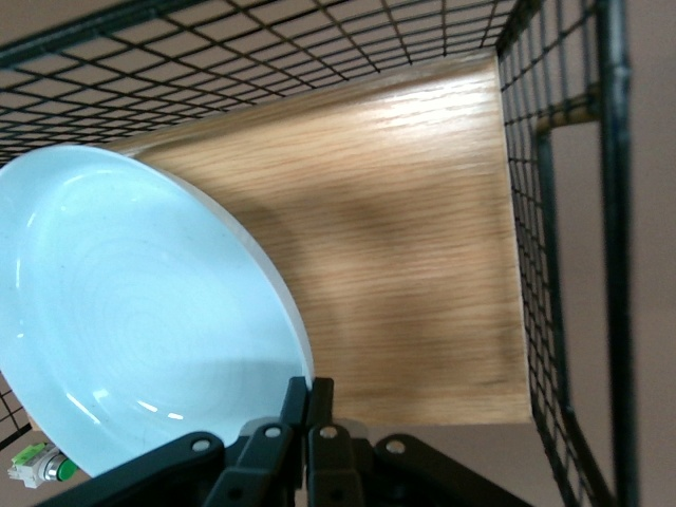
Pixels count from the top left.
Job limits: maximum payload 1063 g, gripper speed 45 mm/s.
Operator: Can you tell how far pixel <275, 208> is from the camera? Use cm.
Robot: ~18.2 cm
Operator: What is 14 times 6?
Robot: 14 times 6 is 84.
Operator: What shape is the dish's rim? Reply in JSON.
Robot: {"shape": "round"}
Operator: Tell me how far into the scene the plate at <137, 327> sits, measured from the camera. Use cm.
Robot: ~19.5 cm
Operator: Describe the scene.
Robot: A black gripper is at the edge of a pale, glossy round dish, next to a black wire mesh basket with a light wooden base. A small part with a green round end sits at the lower left. The surface beyond the basket is a plain brownish colour.
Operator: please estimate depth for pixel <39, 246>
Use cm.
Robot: ~18.9 cm
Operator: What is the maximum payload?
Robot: The maximum payload is 1063 g.
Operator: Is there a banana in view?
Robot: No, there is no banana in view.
